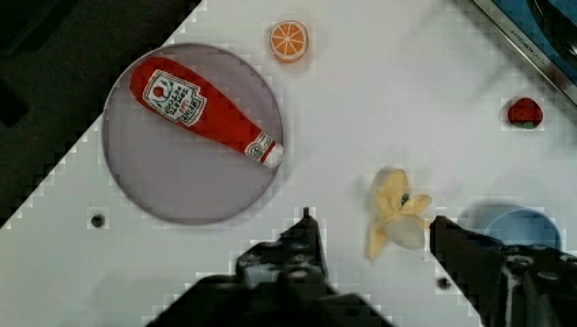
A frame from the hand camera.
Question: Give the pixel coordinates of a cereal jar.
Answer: Not in view.

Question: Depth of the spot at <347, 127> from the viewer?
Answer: 0.609m.

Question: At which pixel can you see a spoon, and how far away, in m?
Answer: No spoon visible.

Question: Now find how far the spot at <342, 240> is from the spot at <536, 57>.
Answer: 0.384m.

